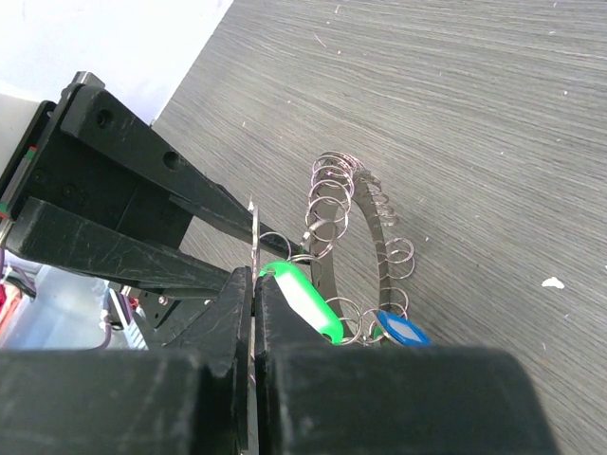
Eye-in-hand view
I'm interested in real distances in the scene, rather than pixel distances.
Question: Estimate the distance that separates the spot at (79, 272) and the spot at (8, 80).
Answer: 57.4 cm

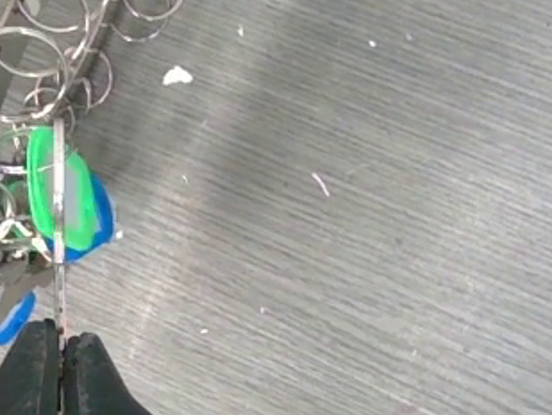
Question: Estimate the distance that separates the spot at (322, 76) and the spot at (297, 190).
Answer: 4.1 cm

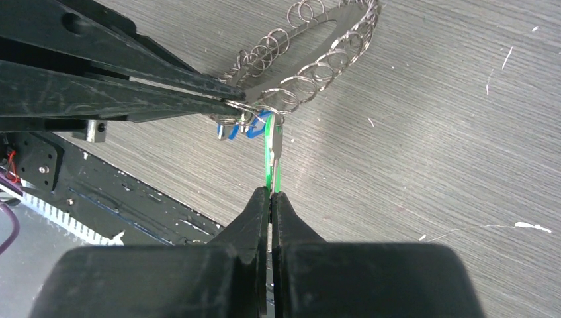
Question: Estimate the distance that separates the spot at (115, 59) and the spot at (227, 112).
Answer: 5.6 cm

